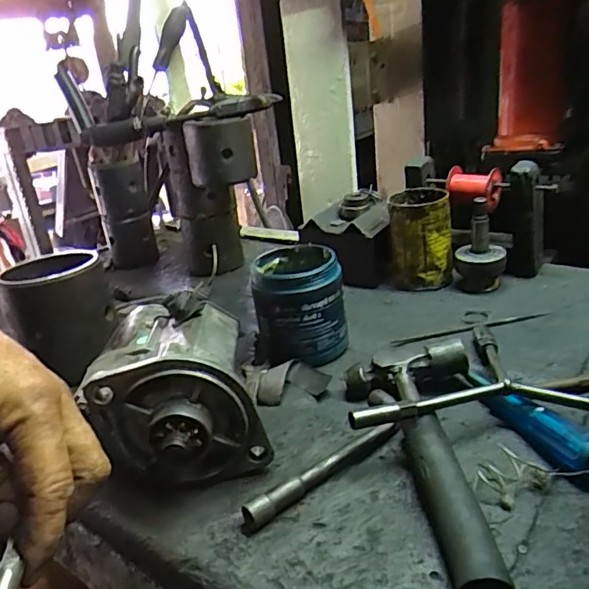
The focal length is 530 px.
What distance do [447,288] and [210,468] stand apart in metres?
0.398

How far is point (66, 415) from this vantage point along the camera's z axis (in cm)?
28.2

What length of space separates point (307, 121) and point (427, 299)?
49.4cm

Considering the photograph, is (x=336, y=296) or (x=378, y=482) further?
(x=336, y=296)

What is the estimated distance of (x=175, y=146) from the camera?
0.740m

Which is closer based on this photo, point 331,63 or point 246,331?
point 246,331

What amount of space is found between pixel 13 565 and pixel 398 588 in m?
0.196

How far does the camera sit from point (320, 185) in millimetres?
1017

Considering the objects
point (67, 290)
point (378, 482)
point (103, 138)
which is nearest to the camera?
point (378, 482)

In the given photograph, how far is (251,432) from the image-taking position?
1.264 feet

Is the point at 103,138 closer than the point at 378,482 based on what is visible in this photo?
No

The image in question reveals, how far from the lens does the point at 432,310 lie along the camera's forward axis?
0.614 m

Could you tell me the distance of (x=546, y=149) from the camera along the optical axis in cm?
84.3

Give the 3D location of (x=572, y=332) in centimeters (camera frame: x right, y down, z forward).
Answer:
(28.1, 3.8, 53.5)

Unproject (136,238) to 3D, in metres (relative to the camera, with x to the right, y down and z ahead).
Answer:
(-0.268, -0.094, 0.895)

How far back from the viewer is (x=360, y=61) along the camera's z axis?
1118mm

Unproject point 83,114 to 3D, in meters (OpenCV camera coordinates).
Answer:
(-0.348, -0.296, 0.868)

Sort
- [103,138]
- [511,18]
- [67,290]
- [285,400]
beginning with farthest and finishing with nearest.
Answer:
[511,18], [103,138], [67,290], [285,400]

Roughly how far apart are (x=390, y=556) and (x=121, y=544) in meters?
0.190

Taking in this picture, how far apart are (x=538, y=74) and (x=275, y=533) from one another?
83.4 cm

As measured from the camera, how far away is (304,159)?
1.005 metres

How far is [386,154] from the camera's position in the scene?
1215mm

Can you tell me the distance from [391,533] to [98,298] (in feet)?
1.337
